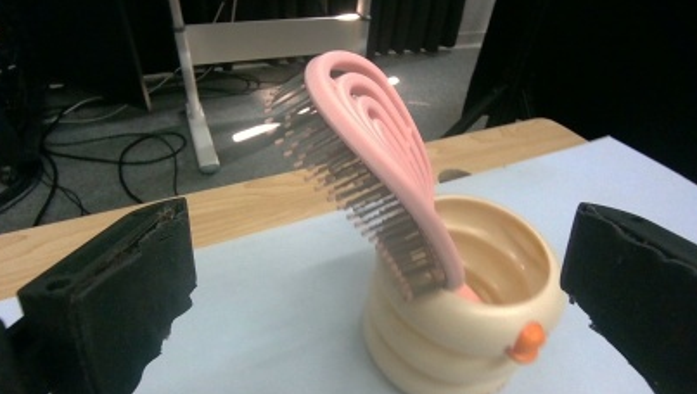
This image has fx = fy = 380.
how far is the small orange knob at column 531, row 339 from the brush at column 365, row 139 in real life
Options: 0.081 m | 0.050 m | 0.132 m | 0.031 m
=> 0.132 m
From the viewpoint of this shot, is the small orange knob at column 531, row 339 under 0.3 m away?
Options: No | Yes
=> Yes
How much further from the lens than the surface at column 594, row 349 is the surface at column 28, row 249?
Options: 0.023 m | 0.152 m | 0.081 m | 0.043 m
=> 0.043 m
How far away does the brush at column 365, row 139 sit from the point where this was shot?
Options: 0.054 m | 0.220 m | 0.109 m | 0.027 m
=> 0.109 m
What distance is the surface at column 680, row 161 from the camera at?
Options: 0.584 m | 1.019 m
=> 1.019 m
For the surface at column 241, row 211 and the surface at column 172, row 370, how much farther from the camera is the first?
Options: 0.020 m | 0.038 m | 0.073 m | 0.141 m
=> 0.141 m
What depth does the camera see the surface at column 533, row 320 at?
Options: 0.285 m | 0.177 m
=> 0.177 m
Could you estimate how far the surface at column 623, row 75 is from the camera?
Options: 0.596 m | 1.103 m | 2.041 m
=> 1.103 m
